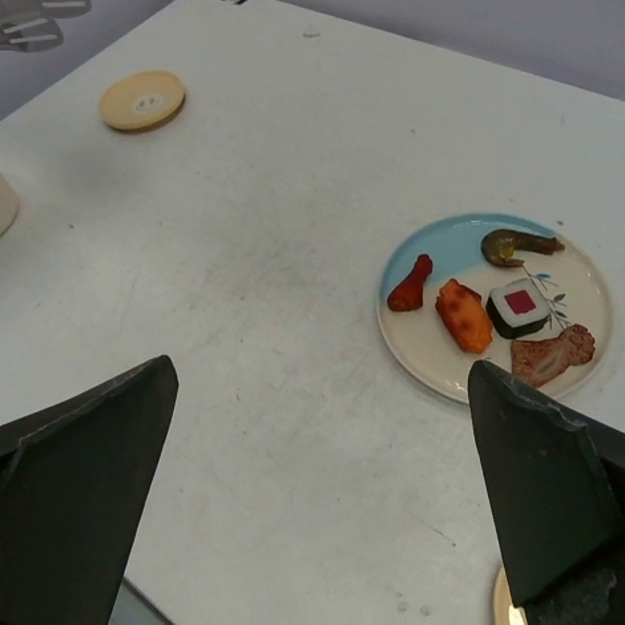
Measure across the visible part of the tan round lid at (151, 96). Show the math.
Physical span ≈ 10.9 cm
Edge pixels: (103, 116), (181, 85)
Span in the image = √((181 - 103)² + (116 - 85)²) = 84 px
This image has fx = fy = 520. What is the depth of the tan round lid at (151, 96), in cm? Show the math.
Depth = focal length × physical span / span in the image = 520 × 10.9 / 84 = 67.5 cm
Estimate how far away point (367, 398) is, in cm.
44.2
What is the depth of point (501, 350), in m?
0.45
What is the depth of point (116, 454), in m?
0.11
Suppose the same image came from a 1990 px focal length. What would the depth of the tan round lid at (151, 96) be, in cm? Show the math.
Depth = focal length × physical span / span in the image = 1990 × 10.9 / 84 = 258.2 cm
